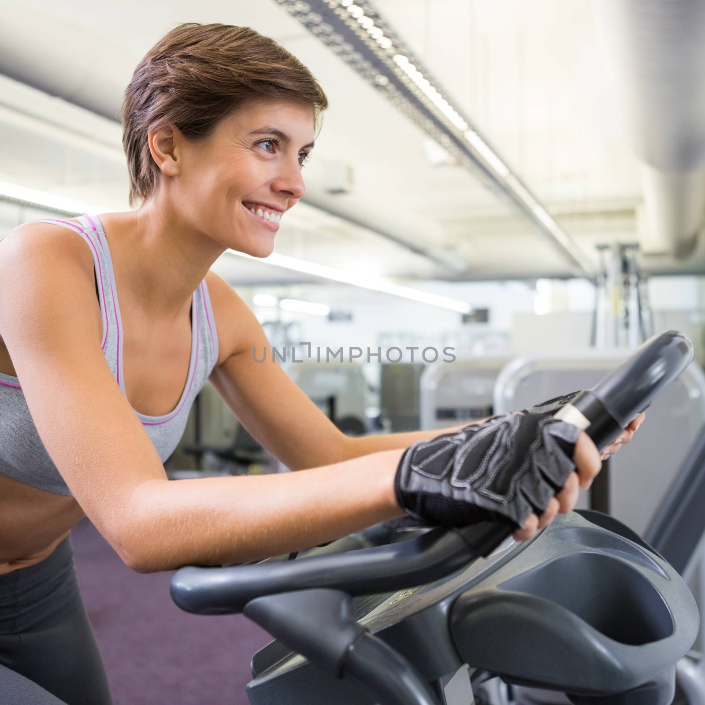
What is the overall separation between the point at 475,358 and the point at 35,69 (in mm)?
2813

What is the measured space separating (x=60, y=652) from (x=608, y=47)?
2835 mm

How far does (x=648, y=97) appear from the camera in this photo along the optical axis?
10.6 ft

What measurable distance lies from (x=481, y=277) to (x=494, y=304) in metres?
7.02

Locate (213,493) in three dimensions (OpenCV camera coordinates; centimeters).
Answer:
(-12, 12, 64)

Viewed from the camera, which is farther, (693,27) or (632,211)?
(632,211)

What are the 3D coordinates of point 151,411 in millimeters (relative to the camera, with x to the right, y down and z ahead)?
(-269, 79, 971)

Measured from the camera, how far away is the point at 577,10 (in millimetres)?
4328

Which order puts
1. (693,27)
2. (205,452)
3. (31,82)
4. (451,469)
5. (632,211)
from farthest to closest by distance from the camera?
(632,211) > (205,452) > (31,82) > (693,27) > (451,469)

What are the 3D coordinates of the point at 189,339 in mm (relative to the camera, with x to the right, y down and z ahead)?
(-233, -19, 1033)

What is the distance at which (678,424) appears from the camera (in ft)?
8.82

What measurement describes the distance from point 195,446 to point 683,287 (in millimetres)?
10725

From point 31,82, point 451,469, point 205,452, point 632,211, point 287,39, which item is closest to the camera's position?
point 451,469

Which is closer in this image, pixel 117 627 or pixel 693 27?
pixel 693 27

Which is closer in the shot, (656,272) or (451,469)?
(451,469)

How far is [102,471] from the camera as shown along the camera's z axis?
2.20 feet

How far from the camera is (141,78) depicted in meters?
0.91

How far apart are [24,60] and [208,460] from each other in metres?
3.97

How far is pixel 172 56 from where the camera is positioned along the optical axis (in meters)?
0.88

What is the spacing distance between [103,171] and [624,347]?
7032 millimetres

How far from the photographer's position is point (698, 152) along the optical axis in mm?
4238

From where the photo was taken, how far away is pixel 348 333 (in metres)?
18.8

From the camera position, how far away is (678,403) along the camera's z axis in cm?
268
